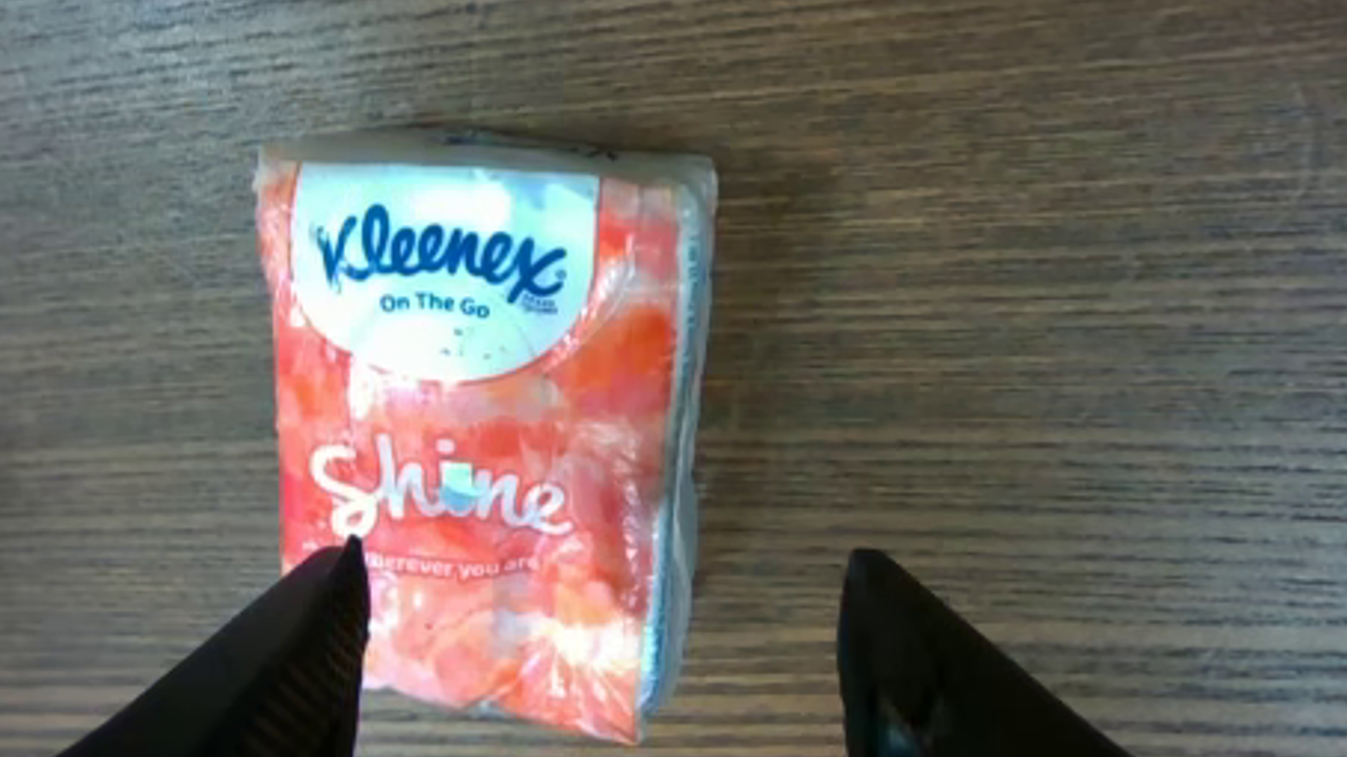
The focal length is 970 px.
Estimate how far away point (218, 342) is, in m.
0.150
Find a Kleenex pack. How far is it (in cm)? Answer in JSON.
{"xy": [479, 423], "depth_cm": 11.5}
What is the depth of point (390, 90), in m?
0.135
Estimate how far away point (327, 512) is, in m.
0.122
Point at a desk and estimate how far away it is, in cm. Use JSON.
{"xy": [1146, 7], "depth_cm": 11.4}
